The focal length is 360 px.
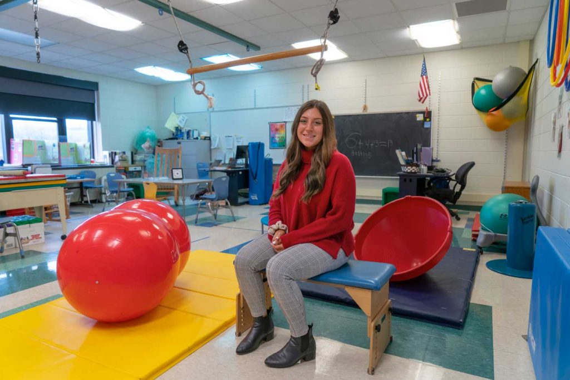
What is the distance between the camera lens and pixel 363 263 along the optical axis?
2086mm

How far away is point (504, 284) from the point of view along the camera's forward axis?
3.01 metres

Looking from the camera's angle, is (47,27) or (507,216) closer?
(507,216)

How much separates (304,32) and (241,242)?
3.85 meters

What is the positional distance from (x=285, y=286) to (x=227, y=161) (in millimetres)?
8033

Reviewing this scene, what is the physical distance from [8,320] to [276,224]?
1.83 meters

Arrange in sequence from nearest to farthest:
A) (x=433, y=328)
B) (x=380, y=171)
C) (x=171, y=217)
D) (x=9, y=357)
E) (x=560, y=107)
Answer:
(x=9, y=357)
(x=433, y=328)
(x=171, y=217)
(x=560, y=107)
(x=380, y=171)

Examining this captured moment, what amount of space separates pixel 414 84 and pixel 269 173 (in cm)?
354

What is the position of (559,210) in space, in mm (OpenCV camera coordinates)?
(2580, 188, 3418)

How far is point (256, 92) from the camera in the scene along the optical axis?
9.09 meters

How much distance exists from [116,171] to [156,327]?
24.9 ft

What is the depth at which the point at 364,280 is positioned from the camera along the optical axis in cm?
178

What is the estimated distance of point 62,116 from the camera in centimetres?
834

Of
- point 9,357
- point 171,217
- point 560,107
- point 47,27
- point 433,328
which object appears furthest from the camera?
point 47,27

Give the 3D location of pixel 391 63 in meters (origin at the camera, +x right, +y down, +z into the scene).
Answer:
(2.24, -2.67, 7.64)

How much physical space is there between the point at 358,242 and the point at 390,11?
3.80 meters

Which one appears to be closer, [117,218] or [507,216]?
[117,218]

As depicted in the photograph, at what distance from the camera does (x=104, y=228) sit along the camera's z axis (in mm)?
2074

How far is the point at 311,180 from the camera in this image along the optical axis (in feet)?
6.58

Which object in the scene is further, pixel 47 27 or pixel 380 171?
pixel 380 171

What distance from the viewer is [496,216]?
388 cm

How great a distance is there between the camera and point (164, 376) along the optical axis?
1779 millimetres

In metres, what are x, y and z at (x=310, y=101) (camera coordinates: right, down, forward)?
(0.15, -0.51, 2.08)
